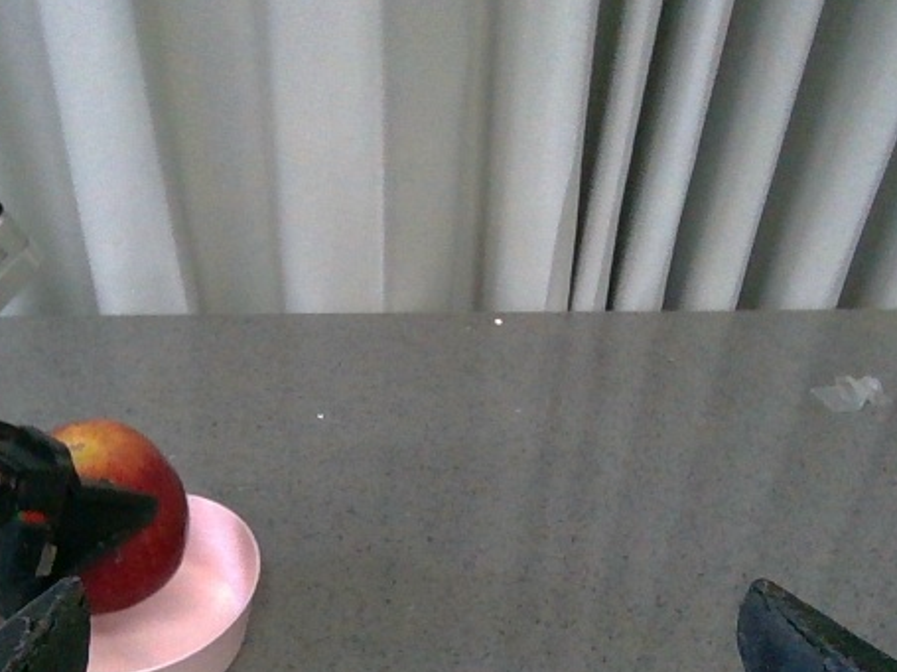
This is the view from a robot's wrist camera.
Query: How far past the fingertips, in the pointing direction, is the apple?
Result: about 220mm
Query: Should you shift left or right to be lined up with the apple?
Result: left
